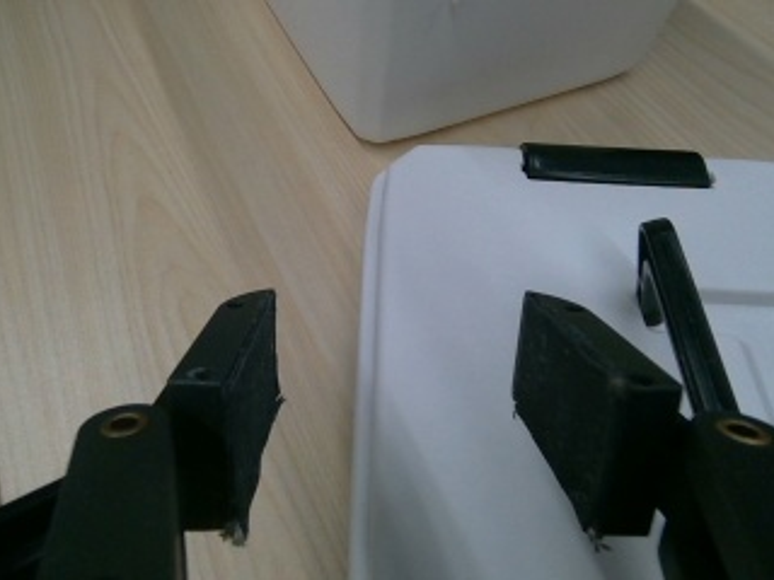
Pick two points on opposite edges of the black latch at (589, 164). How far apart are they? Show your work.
Physical span: about 6.8 cm
Edge pixels: (522, 161), (706, 170)
Apparent span = sqrt((706 - 522)^2 + (170 - 161)^2) = 184 px
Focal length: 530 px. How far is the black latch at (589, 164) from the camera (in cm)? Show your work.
Depth = focal length * physical span / apparent span = 530 * 6.8 / 184 = 19.6 cm
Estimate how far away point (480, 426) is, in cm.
14.5
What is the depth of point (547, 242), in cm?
17.6
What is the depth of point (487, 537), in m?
0.131
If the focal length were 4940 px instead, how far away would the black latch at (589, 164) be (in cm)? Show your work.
Depth = focal length * physical span / apparent span = 4940 * 6.8 / 184 = 182.6 cm
